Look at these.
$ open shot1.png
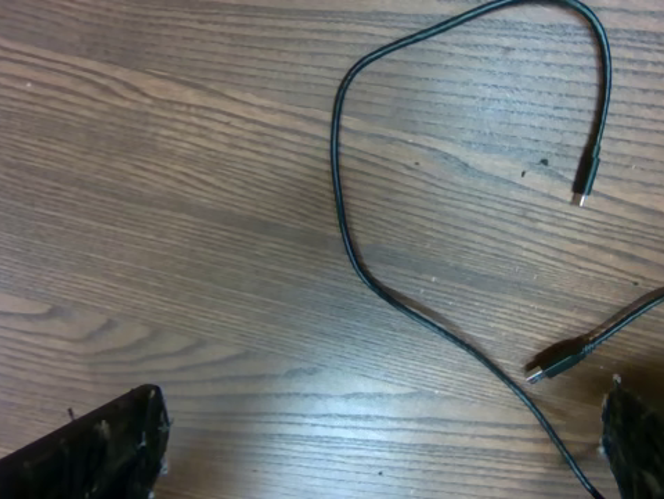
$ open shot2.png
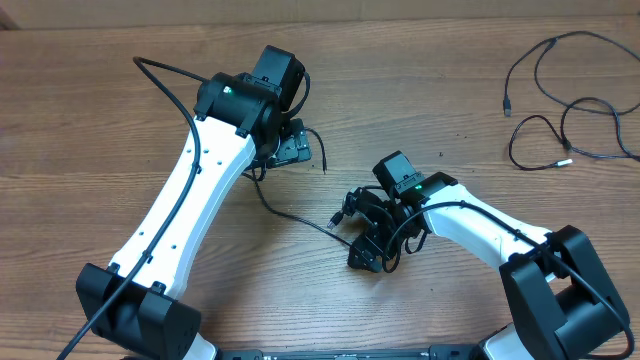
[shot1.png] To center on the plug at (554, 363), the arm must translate right.
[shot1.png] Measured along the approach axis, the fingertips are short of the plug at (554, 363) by 16.3 centimeters.
